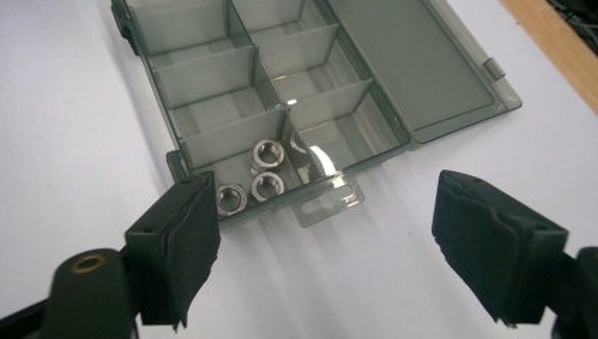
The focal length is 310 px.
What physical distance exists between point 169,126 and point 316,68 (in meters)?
0.129

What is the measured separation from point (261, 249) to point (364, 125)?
0.395 feet

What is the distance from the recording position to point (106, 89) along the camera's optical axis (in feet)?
0.693

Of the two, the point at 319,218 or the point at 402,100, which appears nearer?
the point at 319,218

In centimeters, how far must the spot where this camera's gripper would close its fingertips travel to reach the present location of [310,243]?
9.5

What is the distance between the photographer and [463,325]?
198 mm

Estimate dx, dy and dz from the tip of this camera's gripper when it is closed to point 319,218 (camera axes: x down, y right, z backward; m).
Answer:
(0.020, 0.003, -0.057)

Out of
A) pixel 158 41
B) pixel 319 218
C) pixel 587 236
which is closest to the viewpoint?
pixel 319 218

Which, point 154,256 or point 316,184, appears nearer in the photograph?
point 154,256

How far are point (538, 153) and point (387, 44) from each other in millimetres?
158

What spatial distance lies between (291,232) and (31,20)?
240mm

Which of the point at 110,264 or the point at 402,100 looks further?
the point at 402,100

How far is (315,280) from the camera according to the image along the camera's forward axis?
19.1 cm

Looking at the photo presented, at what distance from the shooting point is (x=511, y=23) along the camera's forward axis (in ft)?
1.036

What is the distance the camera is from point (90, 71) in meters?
0.214

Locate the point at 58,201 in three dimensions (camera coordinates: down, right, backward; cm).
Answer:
(1.9, -14.3, -18.1)

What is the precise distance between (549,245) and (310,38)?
18.9 cm

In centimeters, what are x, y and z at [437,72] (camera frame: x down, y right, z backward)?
(-8.3, 12.1, -26.4)

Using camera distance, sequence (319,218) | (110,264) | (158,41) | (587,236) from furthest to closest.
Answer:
(587,236) → (158,41) → (319,218) → (110,264)

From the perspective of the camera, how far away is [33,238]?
0.172 m

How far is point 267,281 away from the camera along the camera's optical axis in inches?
7.31

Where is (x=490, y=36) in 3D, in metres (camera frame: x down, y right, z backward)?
(-0.132, 0.190, -0.302)

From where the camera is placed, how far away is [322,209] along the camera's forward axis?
170 mm

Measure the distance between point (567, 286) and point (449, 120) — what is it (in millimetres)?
202

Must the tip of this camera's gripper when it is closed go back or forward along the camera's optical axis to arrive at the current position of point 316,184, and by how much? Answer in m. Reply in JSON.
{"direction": "forward", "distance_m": 0.058}

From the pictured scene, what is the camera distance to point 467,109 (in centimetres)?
25.2

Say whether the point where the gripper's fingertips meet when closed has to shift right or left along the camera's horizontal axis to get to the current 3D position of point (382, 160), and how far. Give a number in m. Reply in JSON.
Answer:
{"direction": "right", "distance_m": 0.043}
